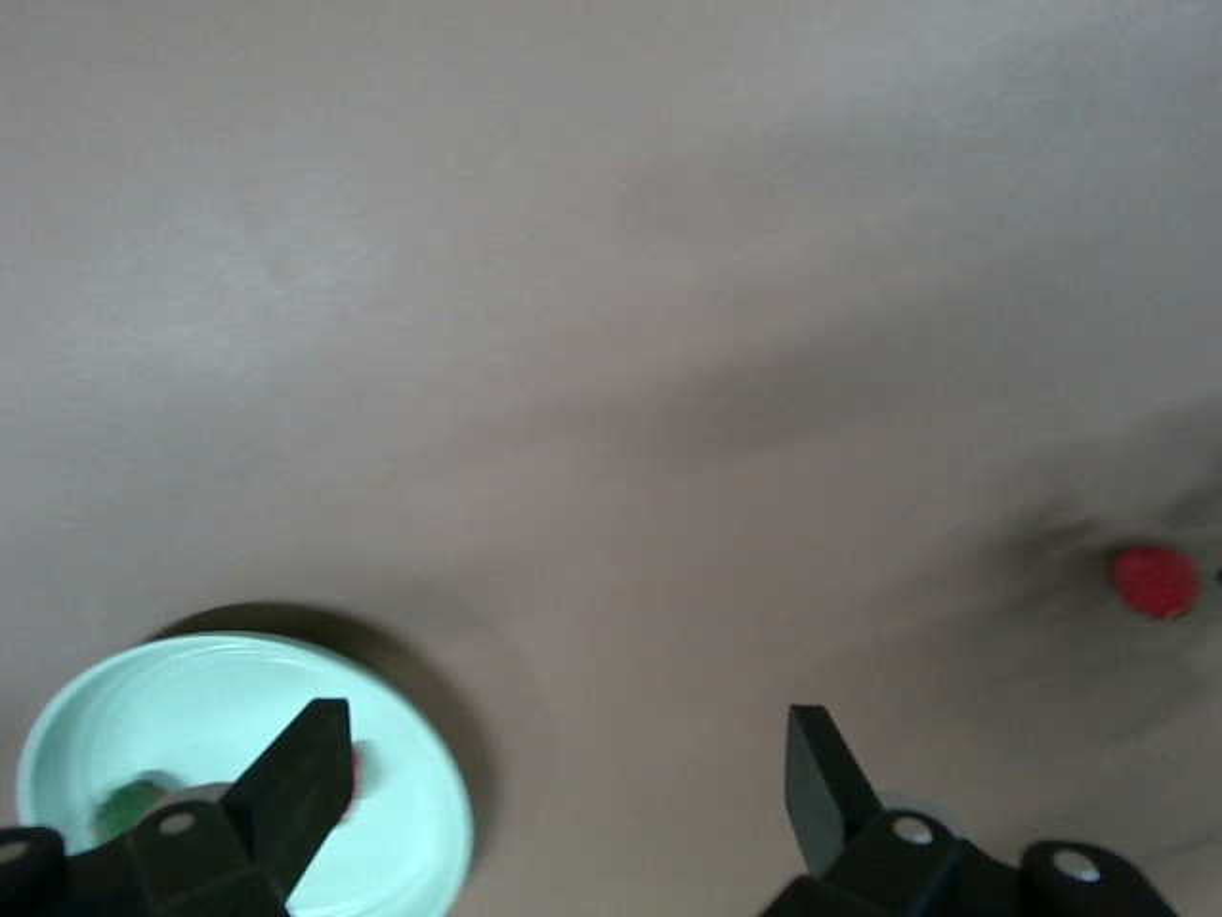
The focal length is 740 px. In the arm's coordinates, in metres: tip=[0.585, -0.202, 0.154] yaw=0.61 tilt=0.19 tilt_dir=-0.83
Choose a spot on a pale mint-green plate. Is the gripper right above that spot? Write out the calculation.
Pale mint-green plate: at (184, 707)
Where the gripper would land: (583, 511)
Offset right in the picture ≈ -0.186 m
Offset up in the picture ≈ -0.090 m
Picture right, in the arm's axes = (cos(yaw), sin(yaw)) = (cos(0.61), sin(0.61)) = (0.820, 0.573)
Picture up, in the arm's axes = (-sin(yaw), cos(yaw)) = (-0.573, 0.820)
Move = offset right · picture right + offset up · picture up = -0.186 · (0.820, 0.573) + (-0.090) · (-0.573, 0.820) = (-0.101, -0.180) m
Goal = tip + move = (0.585, -0.202) + (-0.101, -0.180) = (0.484, -0.382) m
Length of the move = √((-0.101)² + (-0.180)²) = 0.206 m
Lined up (within 0.02 m)? 0.206 ≥ 0.02, so no
